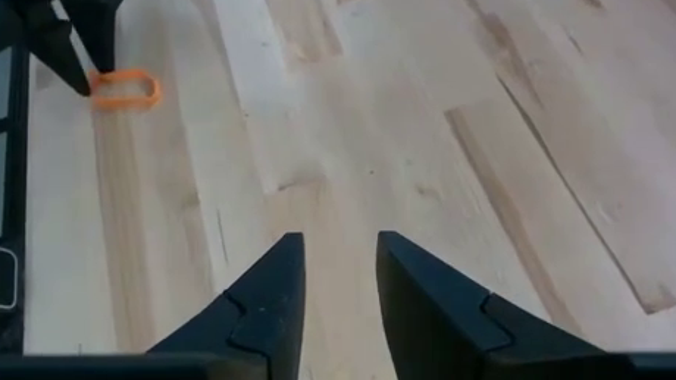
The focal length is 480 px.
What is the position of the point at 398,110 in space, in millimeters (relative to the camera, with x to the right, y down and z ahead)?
(41, -54, 330)

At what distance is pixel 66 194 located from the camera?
35.3 cm

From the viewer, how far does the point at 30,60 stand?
0.427 meters

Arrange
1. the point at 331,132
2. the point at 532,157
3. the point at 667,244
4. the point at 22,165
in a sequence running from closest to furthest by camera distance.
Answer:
the point at 667,244 → the point at 532,157 → the point at 331,132 → the point at 22,165

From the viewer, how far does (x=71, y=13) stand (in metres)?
0.361

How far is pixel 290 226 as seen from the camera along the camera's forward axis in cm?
31.0

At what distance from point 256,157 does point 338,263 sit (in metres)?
0.098

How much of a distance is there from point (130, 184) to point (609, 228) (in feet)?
1.030

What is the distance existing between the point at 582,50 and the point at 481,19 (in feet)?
0.232

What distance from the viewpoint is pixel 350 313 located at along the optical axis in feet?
0.921

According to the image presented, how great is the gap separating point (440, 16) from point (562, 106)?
4.37 inches

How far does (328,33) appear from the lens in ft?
1.219

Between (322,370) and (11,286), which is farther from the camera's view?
(11,286)

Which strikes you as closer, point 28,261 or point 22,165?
point 28,261

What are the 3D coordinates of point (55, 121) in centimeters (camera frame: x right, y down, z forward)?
(-24.0, -5.9, 38.8)

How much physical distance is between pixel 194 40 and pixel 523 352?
0.394 meters

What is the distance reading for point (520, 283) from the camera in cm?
27.1

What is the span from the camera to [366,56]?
35.5 cm

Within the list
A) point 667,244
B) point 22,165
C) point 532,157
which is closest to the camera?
point 667,244

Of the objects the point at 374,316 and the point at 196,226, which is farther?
the point at 196,226

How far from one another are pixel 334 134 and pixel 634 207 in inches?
7.20

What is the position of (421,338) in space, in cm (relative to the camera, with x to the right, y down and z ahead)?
(1.4, 2.4, 8.1)

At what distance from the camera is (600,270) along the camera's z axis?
26.7 centimetres
